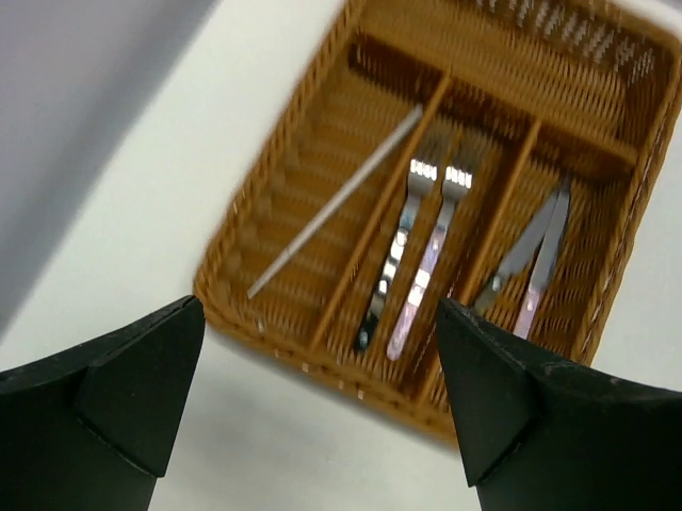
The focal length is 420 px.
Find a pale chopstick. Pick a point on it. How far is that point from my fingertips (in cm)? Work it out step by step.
Where the fingertips would meet: at (317, 306), depth ~ 14.9 cm
Pale chopstick: at (337, 197), depth ~ 37.5 cm
Ahead = object depth - fingertip depth = 37.5 - 14.9 = 22.6 cm
Right of the fingertips ~ 0.9 cm
Down from the fingertips ~ -7.2 cm
Total distance = sqrt(ahead**2 + right**2 + down**2) = sqrt(22.6**2 + 0.9**2 + (-7.2)**2) = 23.7 cm
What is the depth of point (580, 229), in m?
0.382
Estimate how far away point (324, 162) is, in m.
0.381
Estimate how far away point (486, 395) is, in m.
0.099
